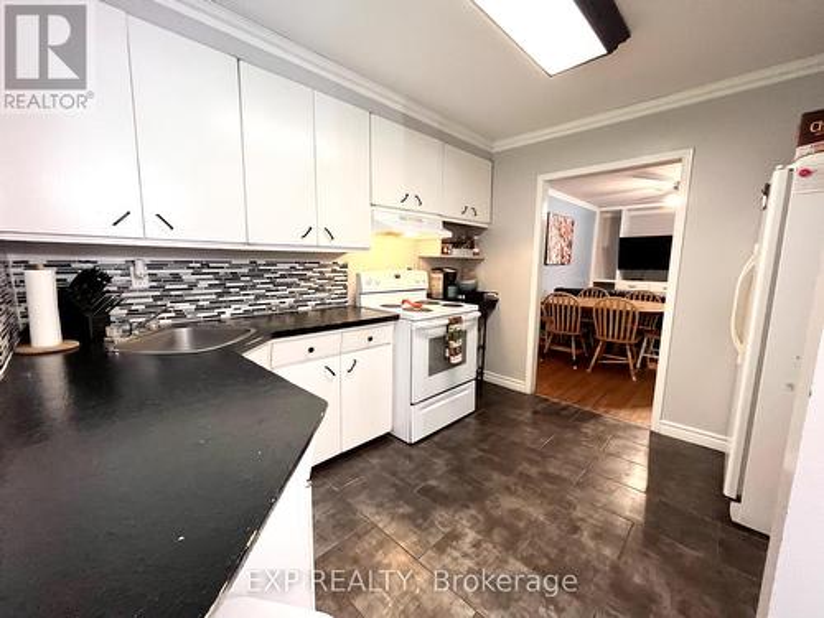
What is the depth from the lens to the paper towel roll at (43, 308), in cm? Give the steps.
Edges: (39, 268), (47, 348)
Physical size across the view ~ 28.9 cm
Apparent size = sqrt((47 - 39)**2 + (348 - 268)**2) = 80 px
Focal length ~ 340 px
Distance = focal length * physical size / apparent size = 340 * 28.9 / 80 = 122.8 cm
